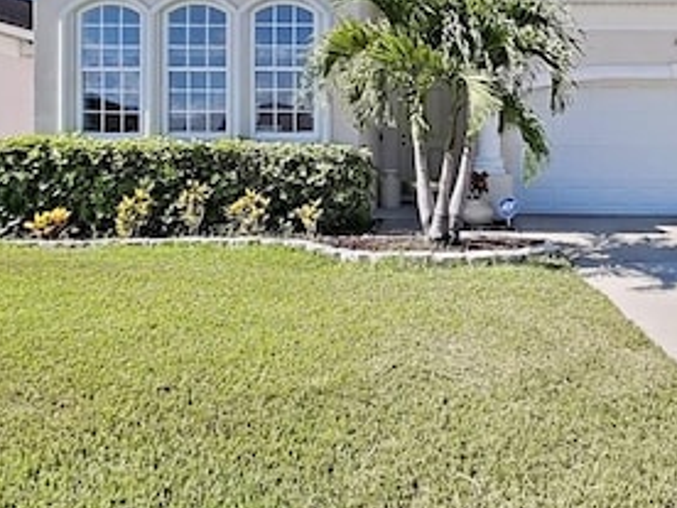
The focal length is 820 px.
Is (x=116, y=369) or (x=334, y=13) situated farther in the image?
(x=334, y=13)

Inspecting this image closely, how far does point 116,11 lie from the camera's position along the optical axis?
42.4 feet

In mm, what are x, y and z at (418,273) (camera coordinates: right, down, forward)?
(906, 199, 9149)

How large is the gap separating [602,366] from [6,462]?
3.68m

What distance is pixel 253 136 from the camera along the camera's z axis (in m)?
12.7

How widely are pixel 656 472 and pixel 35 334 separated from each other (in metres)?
4.76

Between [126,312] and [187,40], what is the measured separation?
6.64 metres

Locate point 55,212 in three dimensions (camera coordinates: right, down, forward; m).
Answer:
(-3.70, -0.61, 11.60)

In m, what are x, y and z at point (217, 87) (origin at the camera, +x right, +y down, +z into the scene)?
(-1.84, -2.61, 12.89)

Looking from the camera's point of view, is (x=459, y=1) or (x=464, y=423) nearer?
(x=464, y=423)

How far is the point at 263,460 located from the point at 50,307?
4005 mm

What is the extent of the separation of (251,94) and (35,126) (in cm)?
332

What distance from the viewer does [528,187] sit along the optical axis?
597 inches

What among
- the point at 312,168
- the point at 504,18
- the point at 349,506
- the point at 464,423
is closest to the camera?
the point at 349,506

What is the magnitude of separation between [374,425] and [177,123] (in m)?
9.16

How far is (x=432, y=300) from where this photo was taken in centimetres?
779

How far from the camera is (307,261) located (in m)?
9.78

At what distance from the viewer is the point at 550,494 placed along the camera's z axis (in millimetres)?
3834

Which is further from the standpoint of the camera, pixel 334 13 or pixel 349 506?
pixel 334 13

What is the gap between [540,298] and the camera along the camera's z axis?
7851 mm

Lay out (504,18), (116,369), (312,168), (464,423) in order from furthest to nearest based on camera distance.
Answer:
1. (312,168)
2. (504,18)
3. (116,369)
4. (464,423)

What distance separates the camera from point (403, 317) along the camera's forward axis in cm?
717

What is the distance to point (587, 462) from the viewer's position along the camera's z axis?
4.16m
